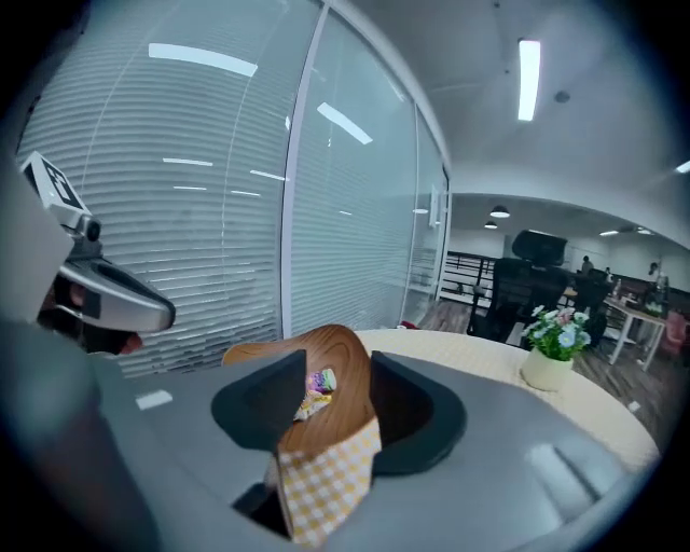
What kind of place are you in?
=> You are indoors in what looks like an office.
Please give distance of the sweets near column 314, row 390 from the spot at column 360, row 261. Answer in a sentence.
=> Taking depth into account, the sweets near column 314, row 390 and the spot at column 360, row 261 are 61.6 centimeters apart.
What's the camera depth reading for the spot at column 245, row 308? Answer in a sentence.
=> The spot at column 245, row 308 has a depth from the camera of 42.7 centimeters.
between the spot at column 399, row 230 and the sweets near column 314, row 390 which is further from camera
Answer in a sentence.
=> Of the spot at column 399, row 230 and the sweets near column 314, row 390, the camera is farther from the spot at column 399, row 230.
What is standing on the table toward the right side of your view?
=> A potted plant with flowers
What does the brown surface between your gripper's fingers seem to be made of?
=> It seems to be made of wood.
